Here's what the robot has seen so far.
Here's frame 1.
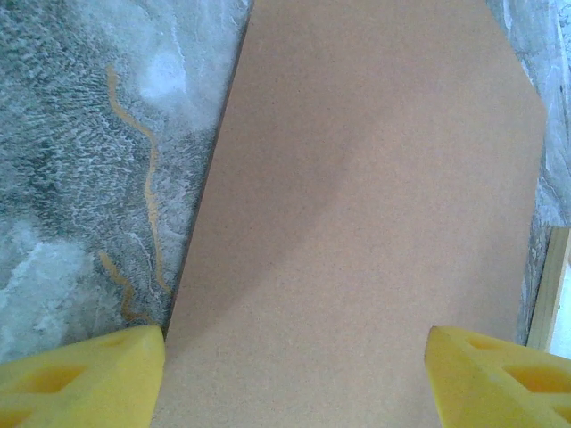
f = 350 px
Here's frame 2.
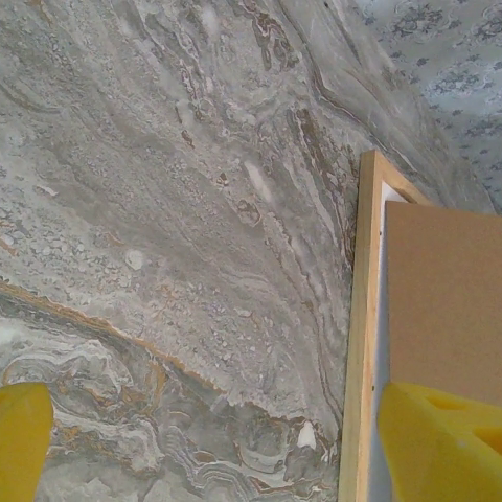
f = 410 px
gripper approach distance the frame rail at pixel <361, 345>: 0.190 metres
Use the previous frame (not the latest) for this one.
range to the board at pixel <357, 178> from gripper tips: 0.079 metres
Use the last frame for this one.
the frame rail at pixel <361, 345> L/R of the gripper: right
